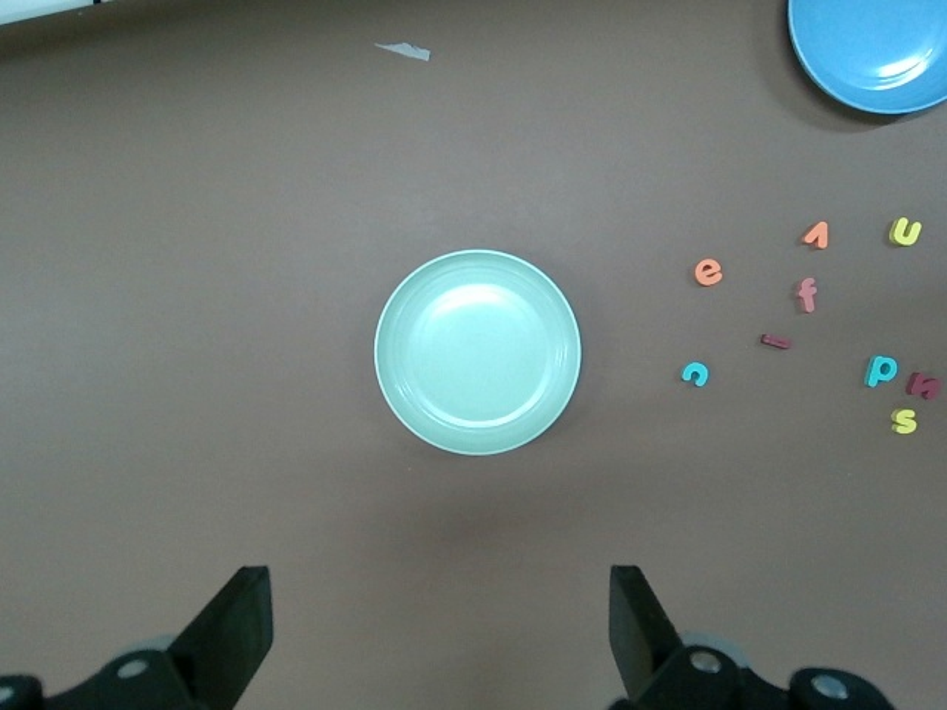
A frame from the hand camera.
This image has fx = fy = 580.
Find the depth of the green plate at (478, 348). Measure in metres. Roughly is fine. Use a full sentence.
The green plate at (478, 348) is at a depth of 0.57m.
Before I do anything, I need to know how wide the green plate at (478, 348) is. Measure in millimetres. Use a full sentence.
The width across the green plate at (478, 348) works out to 196mm.
